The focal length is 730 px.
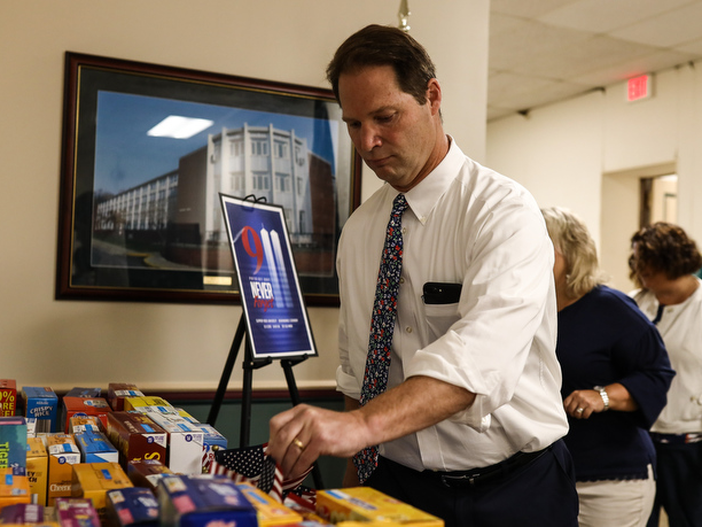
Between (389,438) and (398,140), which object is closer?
(389,438)

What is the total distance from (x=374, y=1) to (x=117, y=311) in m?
1.90

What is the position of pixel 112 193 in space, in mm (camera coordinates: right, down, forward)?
(-1007, -296, 3136)

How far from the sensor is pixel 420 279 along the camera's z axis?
1567mm

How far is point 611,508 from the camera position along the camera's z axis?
2237 mm

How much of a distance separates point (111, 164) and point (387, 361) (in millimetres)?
2032

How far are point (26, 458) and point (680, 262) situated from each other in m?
2.64

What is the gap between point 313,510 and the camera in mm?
1125

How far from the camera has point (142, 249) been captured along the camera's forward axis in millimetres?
3188

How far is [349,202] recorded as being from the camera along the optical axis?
352cm

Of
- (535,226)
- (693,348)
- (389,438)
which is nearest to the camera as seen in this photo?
(389,438)

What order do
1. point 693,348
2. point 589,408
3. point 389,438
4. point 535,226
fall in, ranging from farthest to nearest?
point 693,348
point 589,408
point 535,226
point 389,438

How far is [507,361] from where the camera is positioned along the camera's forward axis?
1.21 meters

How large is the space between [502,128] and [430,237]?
6948 mm

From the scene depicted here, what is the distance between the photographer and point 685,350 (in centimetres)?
299

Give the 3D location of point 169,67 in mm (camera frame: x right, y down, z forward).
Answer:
(-792, -856, 3221)

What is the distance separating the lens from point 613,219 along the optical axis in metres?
6.85

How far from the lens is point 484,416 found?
1209 millimetres

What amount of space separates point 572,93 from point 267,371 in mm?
4963

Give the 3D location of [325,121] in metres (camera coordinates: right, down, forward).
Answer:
(-0.12, -0.68, 3.50)

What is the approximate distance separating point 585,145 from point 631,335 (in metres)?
5.09

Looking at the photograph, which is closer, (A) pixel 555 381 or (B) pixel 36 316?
(A) pixel 555 381

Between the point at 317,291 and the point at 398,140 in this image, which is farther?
the point at 317,291
